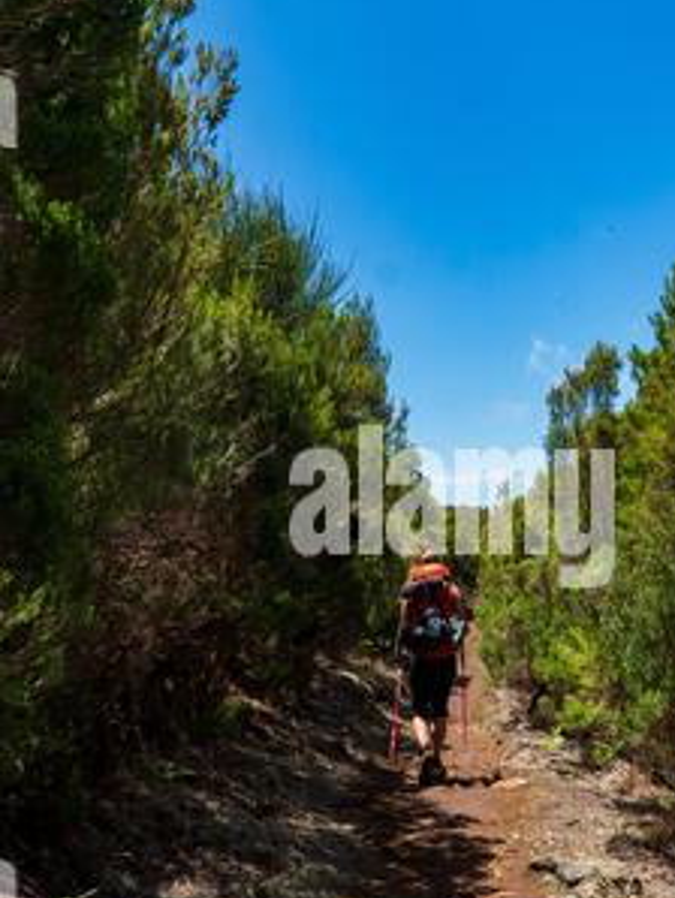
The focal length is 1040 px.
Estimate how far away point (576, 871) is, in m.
7.102
